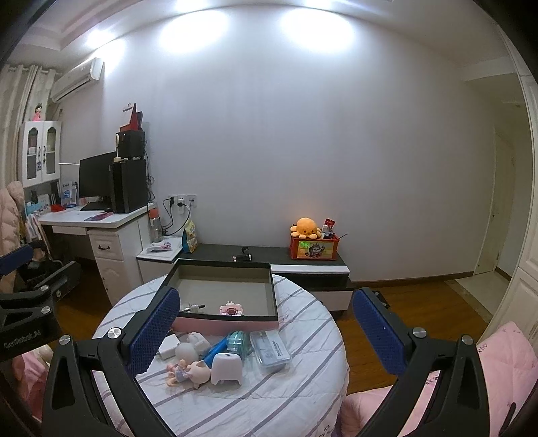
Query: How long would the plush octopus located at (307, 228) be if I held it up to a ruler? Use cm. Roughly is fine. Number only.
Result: 20
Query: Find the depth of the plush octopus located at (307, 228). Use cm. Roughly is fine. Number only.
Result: 137
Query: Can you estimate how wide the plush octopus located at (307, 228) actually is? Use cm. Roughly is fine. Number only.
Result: 14
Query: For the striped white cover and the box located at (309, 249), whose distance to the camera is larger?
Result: box
